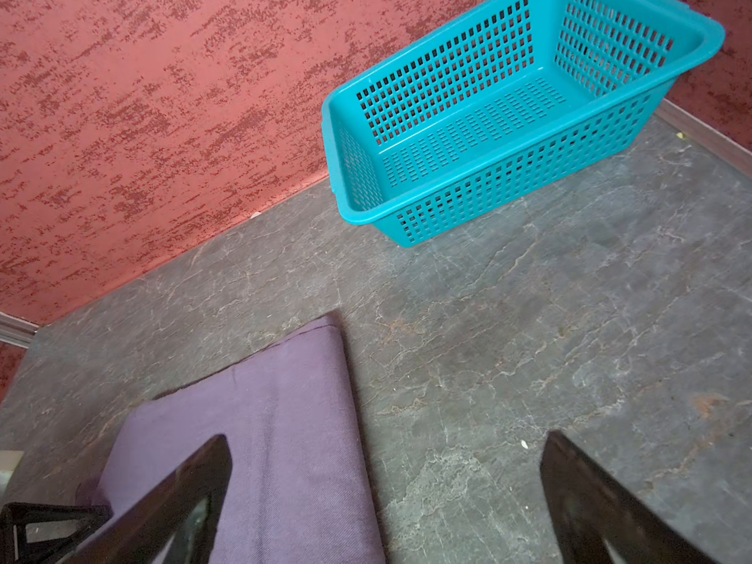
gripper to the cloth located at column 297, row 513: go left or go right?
Left.
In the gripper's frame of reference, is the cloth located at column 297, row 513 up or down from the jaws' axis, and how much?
23.1 centimeters down.
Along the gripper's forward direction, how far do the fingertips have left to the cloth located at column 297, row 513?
11.0 centimeters.
